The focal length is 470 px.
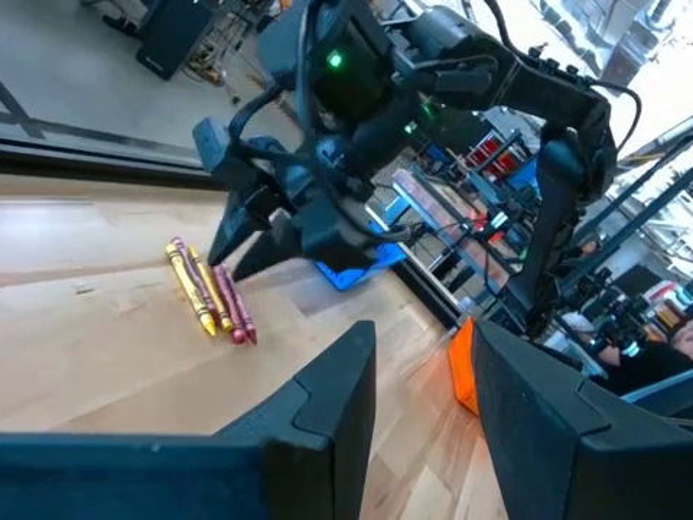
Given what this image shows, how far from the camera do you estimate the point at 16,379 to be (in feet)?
0.79

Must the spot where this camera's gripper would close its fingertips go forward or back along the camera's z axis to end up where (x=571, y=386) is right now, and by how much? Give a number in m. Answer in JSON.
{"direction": "back", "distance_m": 0.040}

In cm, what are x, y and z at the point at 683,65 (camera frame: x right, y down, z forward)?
(270.3, -156.1, 350.3)

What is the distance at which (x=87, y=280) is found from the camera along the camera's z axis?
0.32 m

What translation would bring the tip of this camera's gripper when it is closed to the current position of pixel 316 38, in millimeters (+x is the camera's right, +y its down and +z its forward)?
(-37, -157, 184)

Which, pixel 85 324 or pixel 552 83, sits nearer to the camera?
pixel 85 324

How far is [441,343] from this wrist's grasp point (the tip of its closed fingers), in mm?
598

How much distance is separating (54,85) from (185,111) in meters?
0.97

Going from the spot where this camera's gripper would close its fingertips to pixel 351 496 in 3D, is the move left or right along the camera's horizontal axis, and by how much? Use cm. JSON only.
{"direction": "left", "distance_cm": 1.9}

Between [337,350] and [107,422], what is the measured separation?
219 mm

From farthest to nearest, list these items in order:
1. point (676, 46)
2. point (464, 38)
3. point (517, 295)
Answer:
1. point (676, 46)
2. point (517, 295)
3. point (464, 38)

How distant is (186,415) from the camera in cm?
29.1

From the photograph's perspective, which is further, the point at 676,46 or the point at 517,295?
the point at 676,46

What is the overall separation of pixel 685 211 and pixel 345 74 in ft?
16.28

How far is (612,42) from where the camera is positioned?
3.83m

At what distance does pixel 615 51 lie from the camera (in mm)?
3873

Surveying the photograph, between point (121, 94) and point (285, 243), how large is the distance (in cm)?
273.4

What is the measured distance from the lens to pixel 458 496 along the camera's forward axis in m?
0.42

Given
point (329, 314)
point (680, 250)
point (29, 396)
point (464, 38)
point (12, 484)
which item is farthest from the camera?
point (680, 250)

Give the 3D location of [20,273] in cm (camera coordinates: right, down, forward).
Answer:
(-19.0, 0.8, 28.8)

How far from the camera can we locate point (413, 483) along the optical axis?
389 millimetres

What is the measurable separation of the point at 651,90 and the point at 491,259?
3.21 meters

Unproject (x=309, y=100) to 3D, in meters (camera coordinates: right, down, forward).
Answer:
(-0.024, -0.106, 0.315)

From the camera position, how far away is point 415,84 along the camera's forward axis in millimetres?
324

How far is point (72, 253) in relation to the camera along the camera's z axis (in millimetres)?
328

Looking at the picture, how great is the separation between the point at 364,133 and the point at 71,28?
327.1 centimetres

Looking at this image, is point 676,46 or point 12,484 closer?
point 12,484
